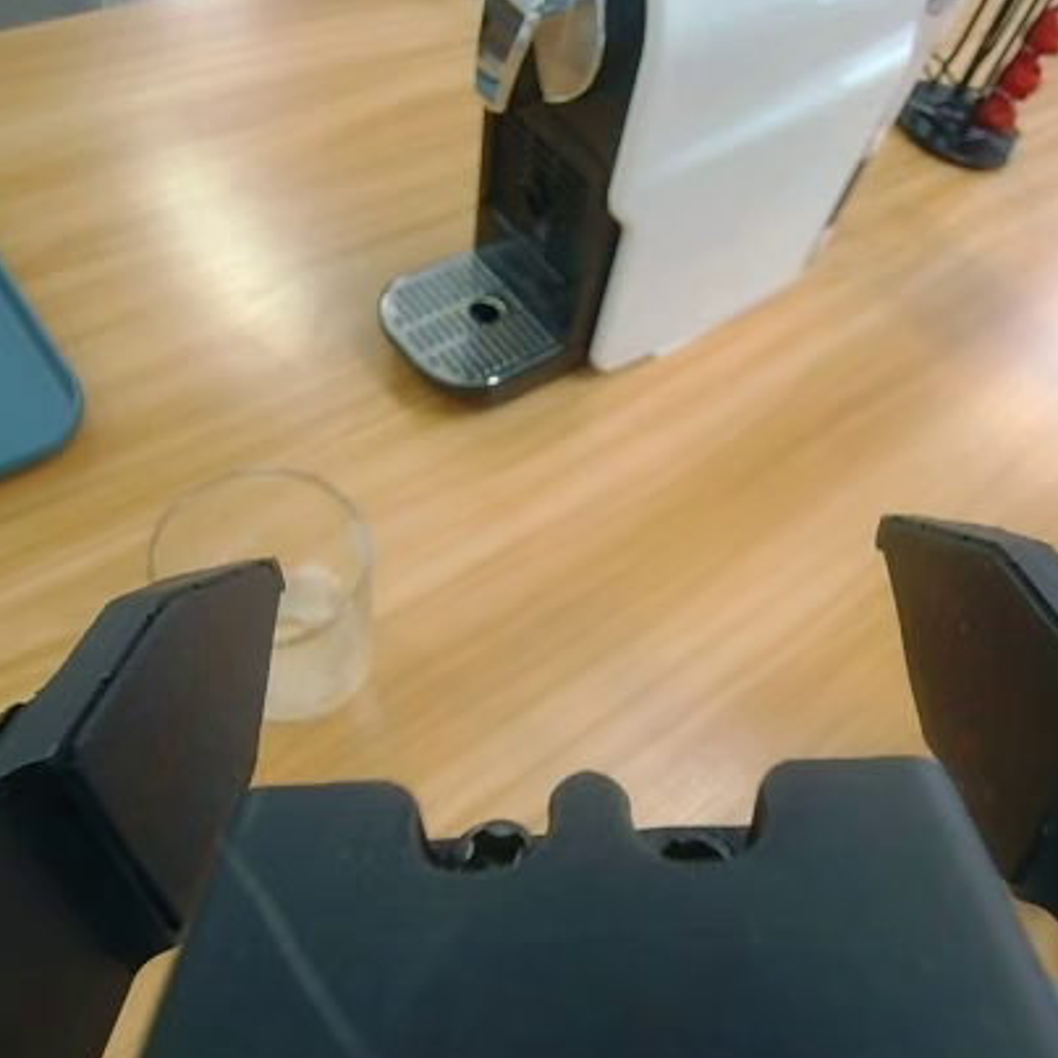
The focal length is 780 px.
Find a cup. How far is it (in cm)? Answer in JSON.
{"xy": [289, 514], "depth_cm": 33.5}
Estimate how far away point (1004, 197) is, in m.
0.610
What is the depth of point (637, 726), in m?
0.355
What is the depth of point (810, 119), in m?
0.371
